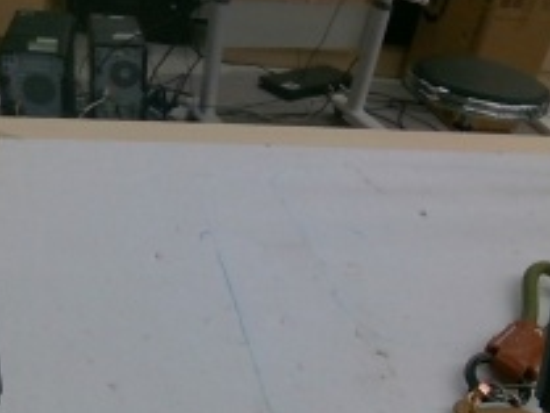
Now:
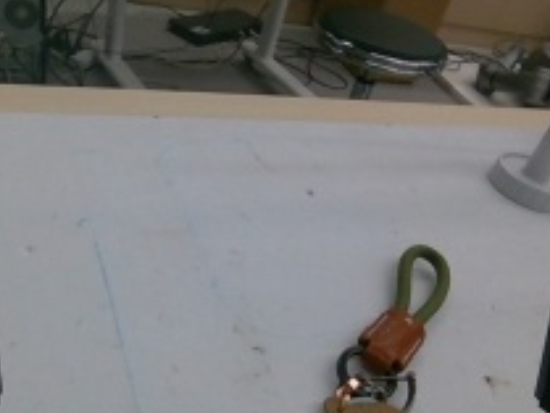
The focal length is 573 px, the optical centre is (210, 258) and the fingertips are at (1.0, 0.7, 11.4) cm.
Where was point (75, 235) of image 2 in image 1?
[197, 245]
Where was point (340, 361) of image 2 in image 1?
[468, 368]
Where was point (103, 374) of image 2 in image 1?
[232, 368]
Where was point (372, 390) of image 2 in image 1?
[505, 397]
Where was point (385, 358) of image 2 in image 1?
[517, 366]
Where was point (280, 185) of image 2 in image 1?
[393, 206]
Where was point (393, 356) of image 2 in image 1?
[525, 364]
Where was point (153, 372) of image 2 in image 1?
[279, 368]
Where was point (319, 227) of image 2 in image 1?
[436, 245]
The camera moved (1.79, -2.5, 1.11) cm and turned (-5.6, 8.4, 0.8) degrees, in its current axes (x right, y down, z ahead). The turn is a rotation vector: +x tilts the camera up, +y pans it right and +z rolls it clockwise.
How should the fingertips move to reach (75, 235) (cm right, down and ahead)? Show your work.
Match in image 1: (197, 245)
Lens distortion: small
Corrected for the turn = (197, 245) rotated by (5.6, -8.4, -0.8) degrees = (111, 189)
Shift in y = 189 - 235 = -46 px
Pixels from centre = 189 - 258 = -69 px
Depth = (focal length × move down - pixels from centre × move ahead) / shift = (573 × (-2.5) - (-69) × 1.11) / (-46) = (-1432.5 - (-76.59)) / (-46) = -1355.91 / (-46) = 29.5 cm
Right of the camera = (x - centre x) × depth / focal length = (75 - 210) × 29.5 / 573 = -7.0 cm
Down from the camera = (y - centre y) × depth / focal length = (235 - 258) × 29.5 / 573 = -1.2 cm
From the fingertips = (right, down, depth) - fingertips = (-7.0, -1.2, 29.5) - (1.0, 0.7, 11.4) = (-8.0, -1.9, 18.1) cm
Would the fingertips close on that exact spot? no
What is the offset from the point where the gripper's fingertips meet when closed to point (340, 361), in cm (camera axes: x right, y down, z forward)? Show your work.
Match in image 1: (468, 368)
Lens distortion: small
Corrected for the turn = (468, 368) rotated by (5.6, -8.4, -0.8) degrees = (371, 304)
Shift in y = 304 - 361 = -57 px
Pixels from centre = 304 - 258 = 46 px
Depth = (focal length × move down - pixels from centre × move ahead) / shift = (573 × (-2.5) - 46 × 1.11) / (-57) = (-1432.5 - 51.06) / (-57) = -1483.56 / (-57) = 26.0 cm
Right of the camera = (x - centre x) × depth / focal length = (340 - 210) × 26.0 / 573 = 5.9 cm
Down from the camera = (y - centre y) × depth / focal length = (361 - 258) × 26.0 / 573 = 4.7 cm
From the fingertips = (right, down, depth) - fingertips = (5.9, 4.7, 26.0) - (1.0, 0.7, 11.4) = (4.9, 4.0, 14.6) cm
Would the fingertips close on that exact spot? no
